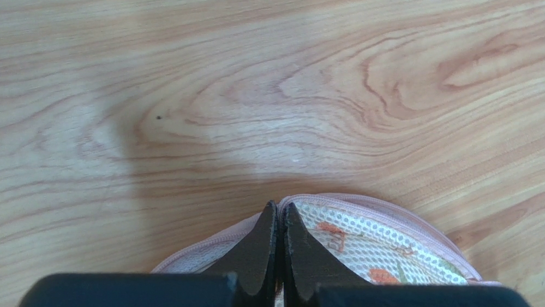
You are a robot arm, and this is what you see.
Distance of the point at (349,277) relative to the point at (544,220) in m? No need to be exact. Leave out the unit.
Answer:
0.21
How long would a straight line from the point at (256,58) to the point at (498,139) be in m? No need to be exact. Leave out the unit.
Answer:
0.14
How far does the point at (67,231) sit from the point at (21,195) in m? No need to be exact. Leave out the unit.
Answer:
0.02
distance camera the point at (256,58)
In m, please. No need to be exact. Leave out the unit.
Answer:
0.14
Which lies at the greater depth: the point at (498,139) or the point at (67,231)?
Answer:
point at (498,139)
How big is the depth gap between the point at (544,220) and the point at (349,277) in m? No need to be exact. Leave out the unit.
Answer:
0.14
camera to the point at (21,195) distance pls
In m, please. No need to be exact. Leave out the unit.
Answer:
0.12
